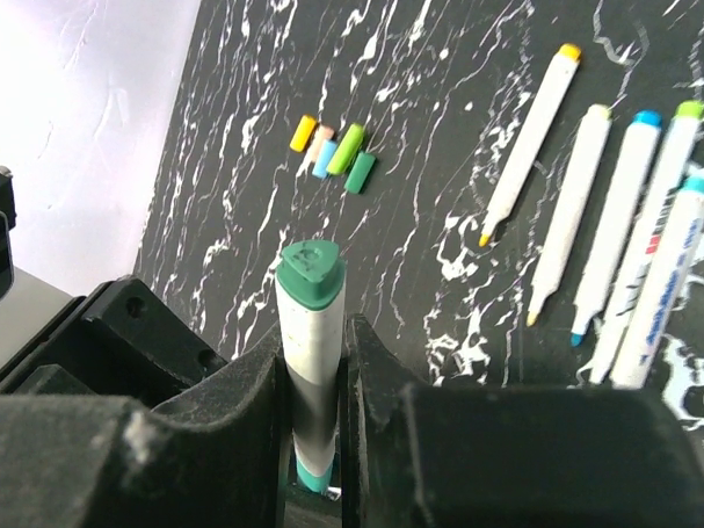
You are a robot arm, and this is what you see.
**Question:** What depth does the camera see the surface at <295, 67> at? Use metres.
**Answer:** 0.445

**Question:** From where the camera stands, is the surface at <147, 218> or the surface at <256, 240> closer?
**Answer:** surface at <256, 240>

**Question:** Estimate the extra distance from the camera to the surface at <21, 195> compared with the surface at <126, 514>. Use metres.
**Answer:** 0.598

